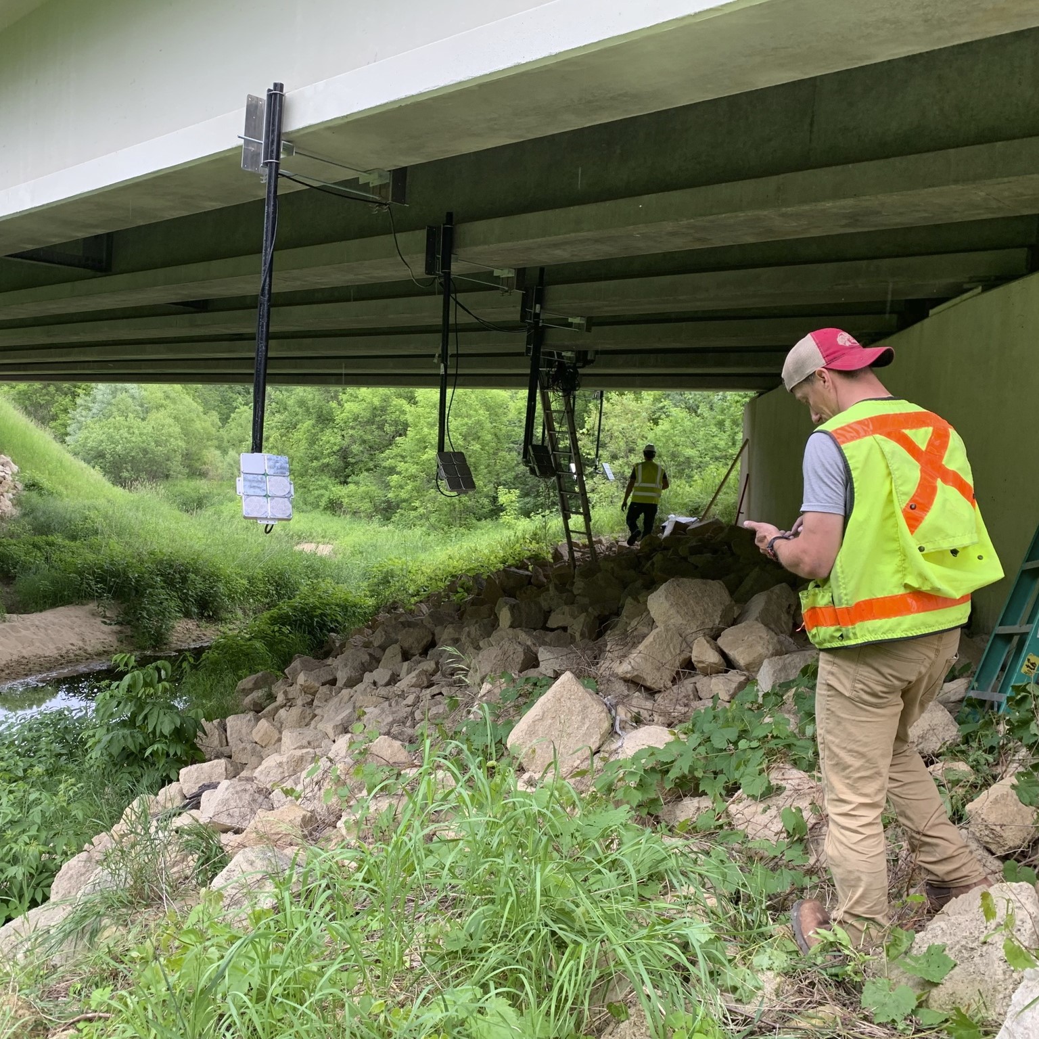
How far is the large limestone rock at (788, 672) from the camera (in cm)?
521.1
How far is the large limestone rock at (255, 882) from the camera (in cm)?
398.0
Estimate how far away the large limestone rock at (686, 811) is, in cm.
428.9
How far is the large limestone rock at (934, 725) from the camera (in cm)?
445.7
